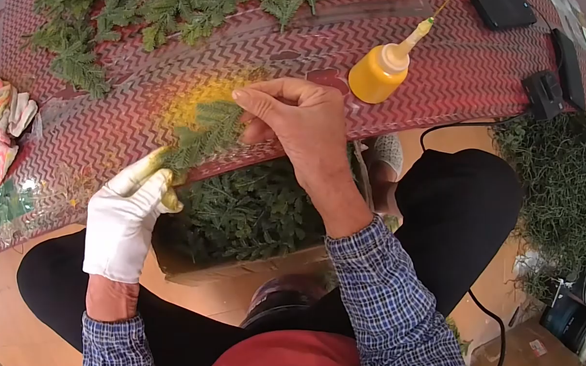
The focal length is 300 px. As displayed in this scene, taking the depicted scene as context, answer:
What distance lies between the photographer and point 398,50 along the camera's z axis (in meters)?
0.253

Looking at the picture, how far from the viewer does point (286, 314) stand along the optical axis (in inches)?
19.76

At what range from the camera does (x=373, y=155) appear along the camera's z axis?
2.400ft

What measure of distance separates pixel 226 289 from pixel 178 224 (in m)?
0.309

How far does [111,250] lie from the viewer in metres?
0.221

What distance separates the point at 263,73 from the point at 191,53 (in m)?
0.102

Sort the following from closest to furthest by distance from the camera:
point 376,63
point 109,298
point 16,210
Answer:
point 109,298, point 376,63, point 16,210

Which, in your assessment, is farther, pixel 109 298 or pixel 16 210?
pixel 16 210

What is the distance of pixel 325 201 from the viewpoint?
253 millimetres

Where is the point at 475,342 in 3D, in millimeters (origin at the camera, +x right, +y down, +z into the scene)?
(721, 538, 849)

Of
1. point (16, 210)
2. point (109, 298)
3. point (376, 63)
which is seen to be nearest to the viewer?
point (109, 298)

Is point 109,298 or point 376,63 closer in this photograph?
point 109,298

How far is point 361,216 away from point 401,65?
15.5cm

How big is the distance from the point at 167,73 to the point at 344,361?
430 mm

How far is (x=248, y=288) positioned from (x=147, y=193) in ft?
1.913

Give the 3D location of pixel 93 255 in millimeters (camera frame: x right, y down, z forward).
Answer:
(-181, 61, 222)

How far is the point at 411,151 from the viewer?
74.8 centimetres

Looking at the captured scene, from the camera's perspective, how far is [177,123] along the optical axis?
14.12 inches

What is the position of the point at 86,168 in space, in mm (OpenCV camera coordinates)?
(-291, -33, 355)

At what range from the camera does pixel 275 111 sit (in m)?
0.248

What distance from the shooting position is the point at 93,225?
0.752 feet

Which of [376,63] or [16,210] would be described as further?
[16,210]

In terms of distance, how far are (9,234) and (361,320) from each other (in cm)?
59.4
